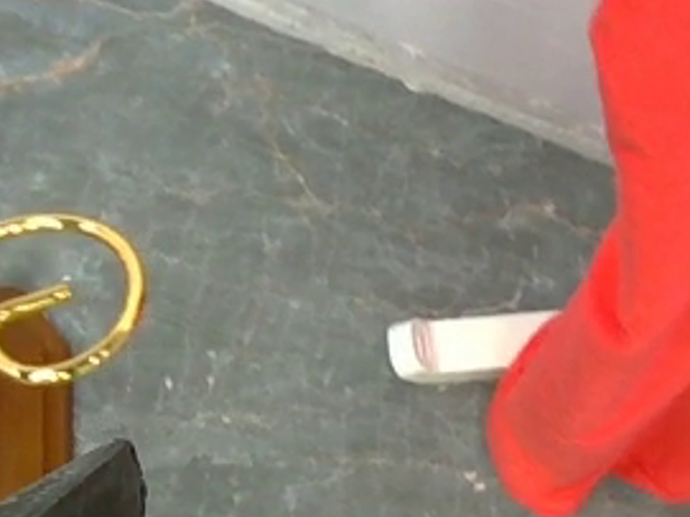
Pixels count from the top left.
### Compared with the surface at (x=283, y=439), is the surface at (x=194, y=120) closer to the camera?
No.

### Please tell me the depth of the surface at (x=64, y=197) as seen from the camera. (Unit: m)
0.559 metres.

### How far back from the lens is the surface at (x=566, y=19)? (Unit: m)
0.510 metres.

### Which one is deeper in the image, the surface at (x=502, y=360) or the surface at (x=640, y=192)?
The surface at (x=502, y=360).

### Could you estimate how far the surface at (x=434, y=26) is from the camera? (Unit: m)
0.558 metres.

